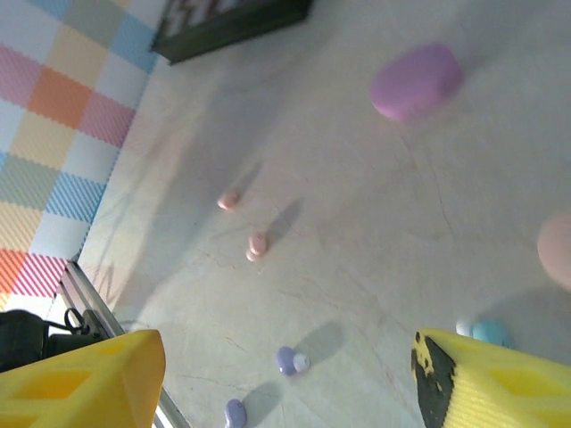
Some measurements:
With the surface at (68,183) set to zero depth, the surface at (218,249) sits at -0.33 m.
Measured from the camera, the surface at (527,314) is 0.18 m away.
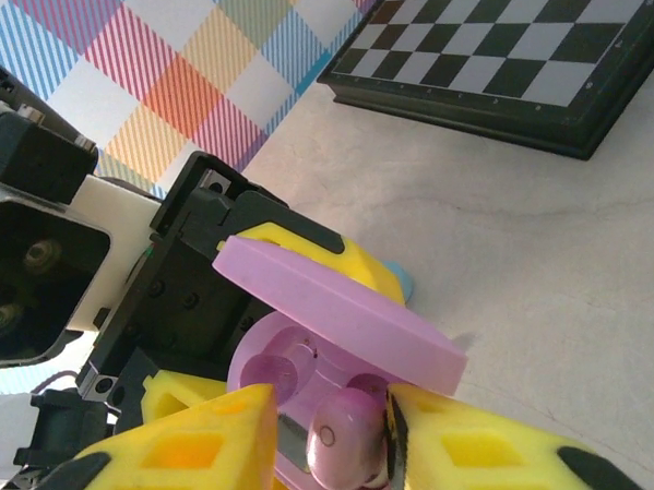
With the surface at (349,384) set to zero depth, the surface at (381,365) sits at -0.03 m.
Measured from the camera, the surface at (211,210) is 0.14 m away.
